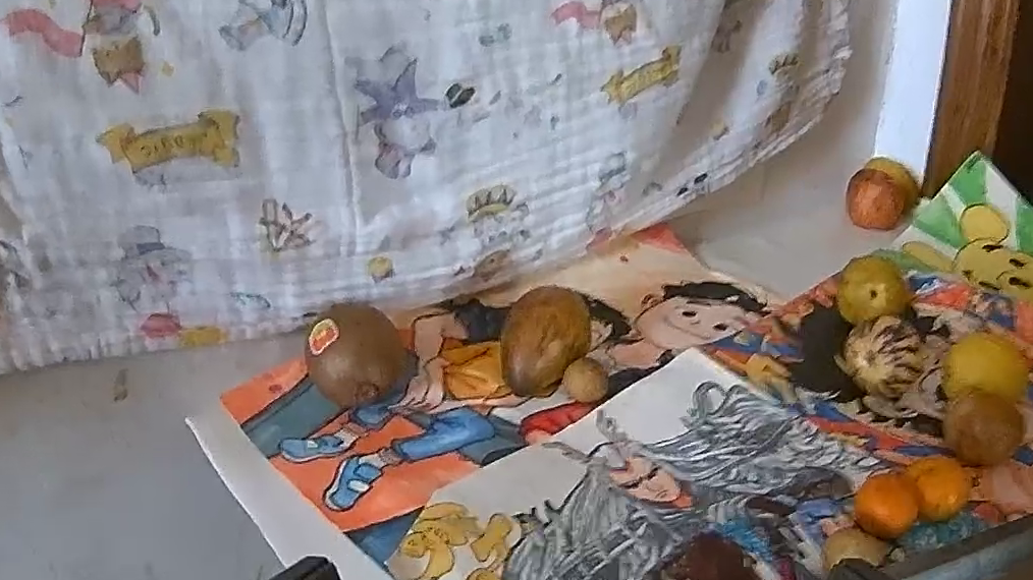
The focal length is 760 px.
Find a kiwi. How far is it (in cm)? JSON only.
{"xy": [359, 357], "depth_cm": 40.0}
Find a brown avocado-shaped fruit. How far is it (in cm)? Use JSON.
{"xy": [545, 330], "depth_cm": 43.1}
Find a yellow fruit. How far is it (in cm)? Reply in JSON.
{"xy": [986, 361], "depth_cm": 43.0}
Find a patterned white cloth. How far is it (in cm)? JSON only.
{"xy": [177, 12], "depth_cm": 29.2}
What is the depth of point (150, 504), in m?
0.352
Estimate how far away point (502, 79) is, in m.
0.422
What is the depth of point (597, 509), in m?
0.361
